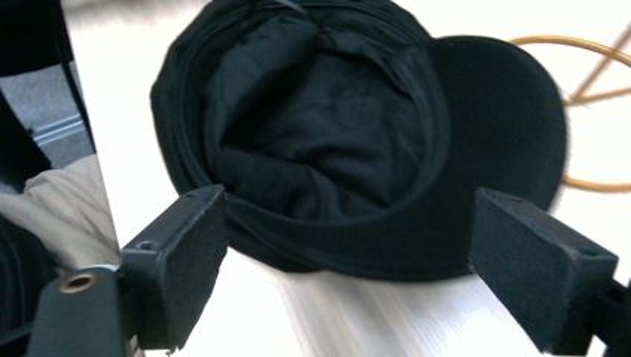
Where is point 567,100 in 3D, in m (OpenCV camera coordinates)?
(0.201, -0.062, 0.255)

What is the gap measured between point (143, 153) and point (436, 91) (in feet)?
0.730

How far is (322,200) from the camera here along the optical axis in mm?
209

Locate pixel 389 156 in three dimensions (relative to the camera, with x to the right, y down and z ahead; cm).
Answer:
(5.0, -1.4, 21.7)

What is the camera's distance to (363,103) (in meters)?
0.240

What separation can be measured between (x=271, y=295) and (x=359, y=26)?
211 millimetres

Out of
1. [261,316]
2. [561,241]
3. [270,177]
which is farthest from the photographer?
[270,177]

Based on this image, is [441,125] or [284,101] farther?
[284,101]

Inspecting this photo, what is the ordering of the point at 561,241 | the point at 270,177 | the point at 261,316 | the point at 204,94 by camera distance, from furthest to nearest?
the point at 204,94 → the point at 270,177 → the point at 261,316 → the point at 561,241

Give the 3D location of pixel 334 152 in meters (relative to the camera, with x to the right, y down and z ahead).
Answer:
(0.013, -0.018, 0.223)

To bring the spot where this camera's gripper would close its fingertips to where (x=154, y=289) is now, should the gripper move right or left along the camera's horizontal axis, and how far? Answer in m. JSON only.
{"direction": "left", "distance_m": 0.040}

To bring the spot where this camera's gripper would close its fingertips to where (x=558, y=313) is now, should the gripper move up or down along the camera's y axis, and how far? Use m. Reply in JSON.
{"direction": "down", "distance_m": 0.021}

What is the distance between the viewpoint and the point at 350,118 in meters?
0.234

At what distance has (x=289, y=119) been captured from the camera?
0.238 m

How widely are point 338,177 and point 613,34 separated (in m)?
0.296

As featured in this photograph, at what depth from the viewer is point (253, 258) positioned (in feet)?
0.660

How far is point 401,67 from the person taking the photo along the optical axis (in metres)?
0.237

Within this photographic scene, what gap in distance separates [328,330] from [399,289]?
4.8cm

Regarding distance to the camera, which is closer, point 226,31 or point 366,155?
point 366,155

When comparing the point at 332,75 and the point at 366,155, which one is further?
the point at 332,75

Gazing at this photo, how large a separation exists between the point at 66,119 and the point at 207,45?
3.739 ft

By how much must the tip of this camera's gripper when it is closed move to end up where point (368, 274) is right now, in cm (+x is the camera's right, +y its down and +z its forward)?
(1.9, 4.4, 5.9)

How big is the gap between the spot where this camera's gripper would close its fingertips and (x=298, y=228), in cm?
7.5

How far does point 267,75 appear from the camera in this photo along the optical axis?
23.3 centimetres

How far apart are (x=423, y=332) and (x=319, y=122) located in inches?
5.83

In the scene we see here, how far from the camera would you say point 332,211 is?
8.05 inches

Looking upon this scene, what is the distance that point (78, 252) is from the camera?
0.301 m
